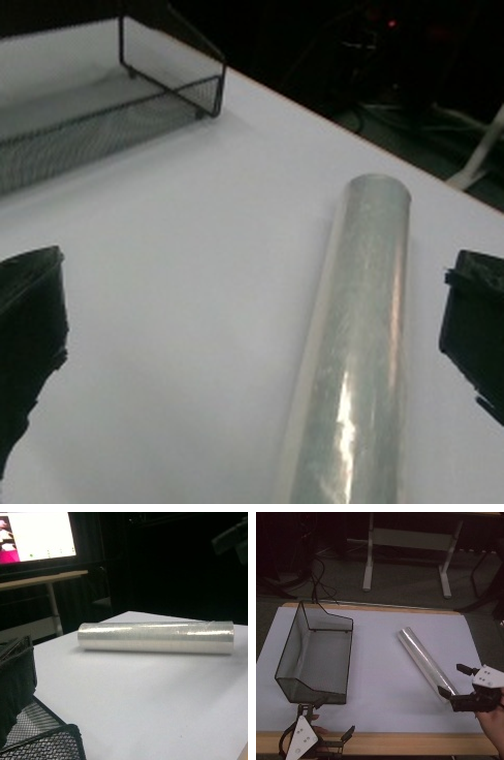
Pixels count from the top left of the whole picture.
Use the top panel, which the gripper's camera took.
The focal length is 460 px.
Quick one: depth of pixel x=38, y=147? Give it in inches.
13.8 inches.
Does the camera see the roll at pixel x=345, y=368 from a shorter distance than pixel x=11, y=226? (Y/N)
Y.
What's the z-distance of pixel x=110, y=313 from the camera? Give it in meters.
0.302 meters.
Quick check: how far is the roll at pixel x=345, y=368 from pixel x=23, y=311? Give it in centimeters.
19.9 centimeters.
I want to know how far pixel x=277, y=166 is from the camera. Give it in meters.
0.470 meters.
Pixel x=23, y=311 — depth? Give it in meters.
0.071 meters.
